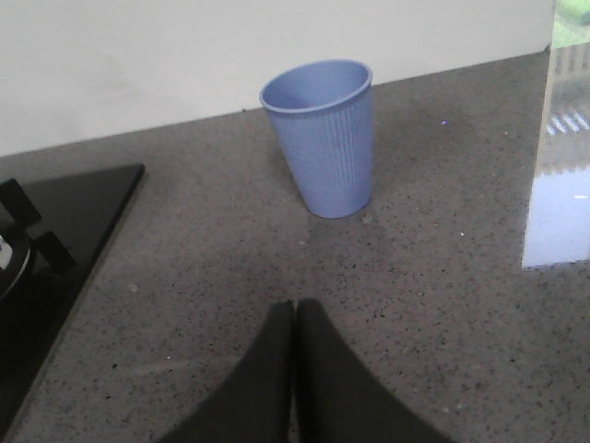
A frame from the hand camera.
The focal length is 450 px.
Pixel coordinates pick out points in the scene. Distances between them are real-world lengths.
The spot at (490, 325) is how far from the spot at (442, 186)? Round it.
The spot at (442, 186) and the spot at (490, 325) sit about 14 centimeters from each other.

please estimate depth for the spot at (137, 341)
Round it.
The distance between the lens and the spot at (137, 341) is 31 centimeters.

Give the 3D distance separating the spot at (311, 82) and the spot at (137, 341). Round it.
The distance from the spot at (311, 82) to the spot at (137, 341) is 23 centimeters.

